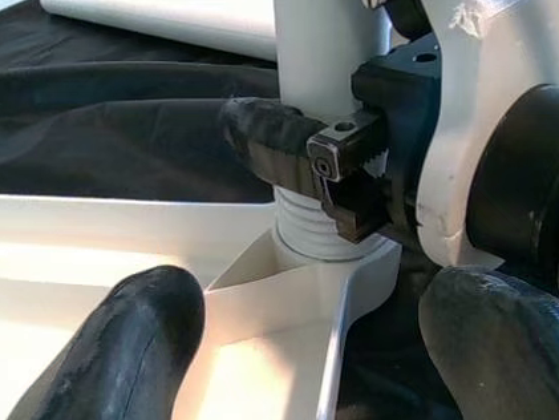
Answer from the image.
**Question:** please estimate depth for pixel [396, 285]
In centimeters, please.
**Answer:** 22.1 centimeters

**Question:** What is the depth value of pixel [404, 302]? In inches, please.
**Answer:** 8.5 inches

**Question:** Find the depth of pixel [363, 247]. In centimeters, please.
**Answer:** 19.6 centimeters

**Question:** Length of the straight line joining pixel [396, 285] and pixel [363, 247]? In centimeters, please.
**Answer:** 3.5 centimeters

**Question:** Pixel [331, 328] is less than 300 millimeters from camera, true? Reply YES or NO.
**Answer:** YES

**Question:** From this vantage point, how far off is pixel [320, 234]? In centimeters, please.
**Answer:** 19.5 centimeters

